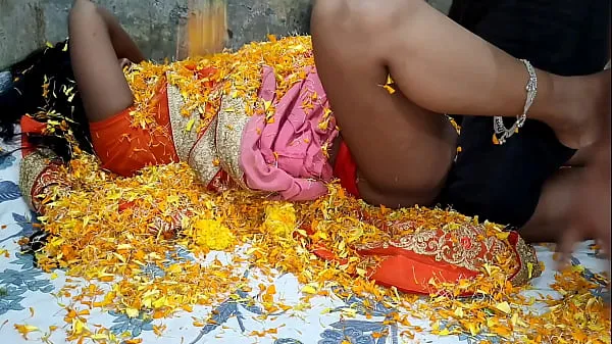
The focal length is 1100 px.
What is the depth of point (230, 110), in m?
1.687
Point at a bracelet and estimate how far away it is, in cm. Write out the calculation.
Location: (519, 118)
Edge pixels: (498, 144), (534, 68)
Size in pixels = √((534 - 498)² + (144 - 68)²) = 84 px
Real size ≈ 11.5 cm
Distance from the camera = focal length × real size / size in pixels = 1100 × 11.5 / 84 = 150.6 cm
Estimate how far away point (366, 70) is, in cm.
144.5
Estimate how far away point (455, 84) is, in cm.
139.9
